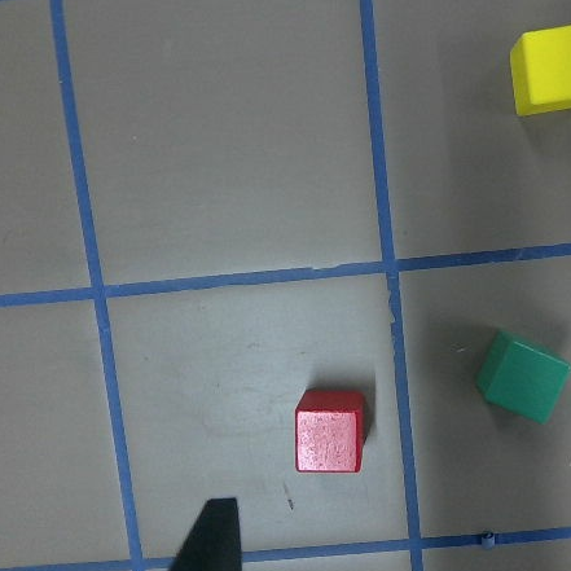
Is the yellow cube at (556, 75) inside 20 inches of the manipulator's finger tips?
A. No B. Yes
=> B.
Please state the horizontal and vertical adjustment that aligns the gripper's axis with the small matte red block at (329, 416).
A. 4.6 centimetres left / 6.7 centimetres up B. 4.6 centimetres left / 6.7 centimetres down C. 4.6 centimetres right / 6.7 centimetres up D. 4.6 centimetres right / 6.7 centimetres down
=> B.
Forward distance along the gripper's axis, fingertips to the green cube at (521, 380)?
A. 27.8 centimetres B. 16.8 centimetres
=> A.
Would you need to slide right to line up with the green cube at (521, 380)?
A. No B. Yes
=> B.
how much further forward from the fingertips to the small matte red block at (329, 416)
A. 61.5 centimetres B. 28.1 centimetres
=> B.
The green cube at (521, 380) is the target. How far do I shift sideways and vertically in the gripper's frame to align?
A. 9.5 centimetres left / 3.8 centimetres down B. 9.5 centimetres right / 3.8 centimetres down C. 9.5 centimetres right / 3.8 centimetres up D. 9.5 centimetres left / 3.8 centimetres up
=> B.
